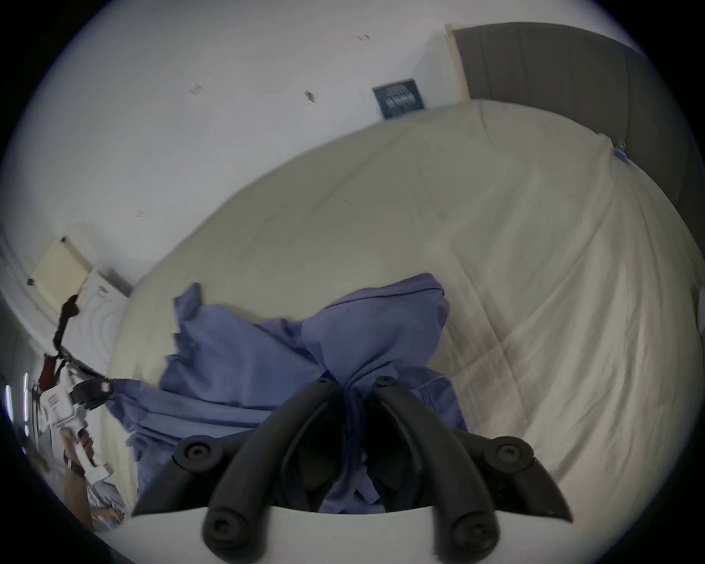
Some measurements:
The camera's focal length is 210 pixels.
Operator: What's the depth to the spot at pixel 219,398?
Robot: 17.6 cm
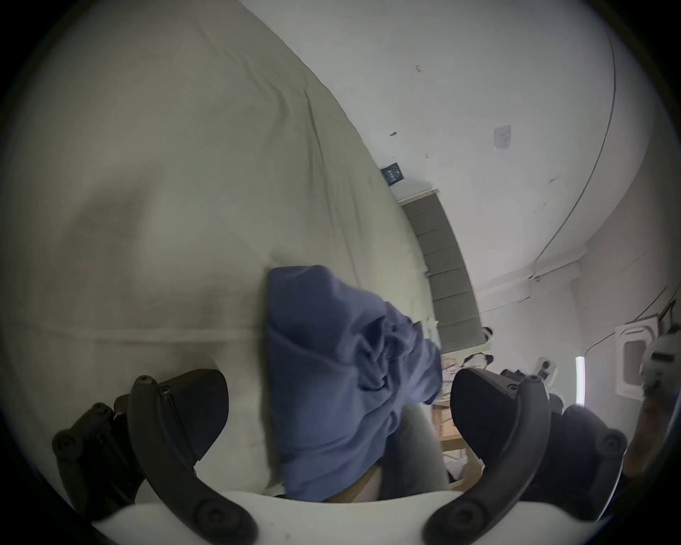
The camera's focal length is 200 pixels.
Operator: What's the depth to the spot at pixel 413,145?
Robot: 105.8 cm
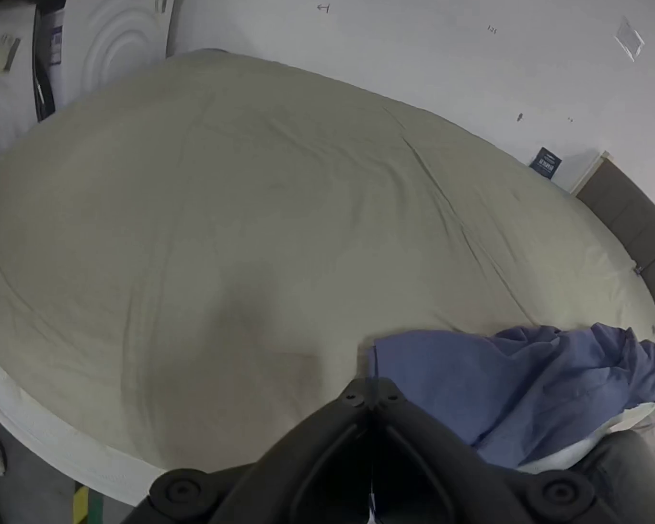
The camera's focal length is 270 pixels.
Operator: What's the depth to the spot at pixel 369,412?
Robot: 7.9 cm
